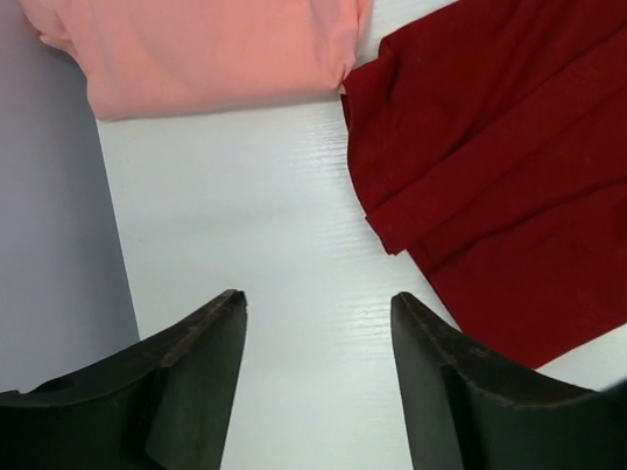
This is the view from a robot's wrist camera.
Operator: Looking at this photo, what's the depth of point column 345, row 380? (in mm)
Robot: Around 341 mm
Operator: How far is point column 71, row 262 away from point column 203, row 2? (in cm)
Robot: Around 22.4 cm
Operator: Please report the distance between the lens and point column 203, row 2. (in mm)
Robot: Around 286 mm
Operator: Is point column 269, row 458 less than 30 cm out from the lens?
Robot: Nope
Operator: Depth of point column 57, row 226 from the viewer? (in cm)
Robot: Around 36.2 cm
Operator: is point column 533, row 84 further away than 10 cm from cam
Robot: Yep
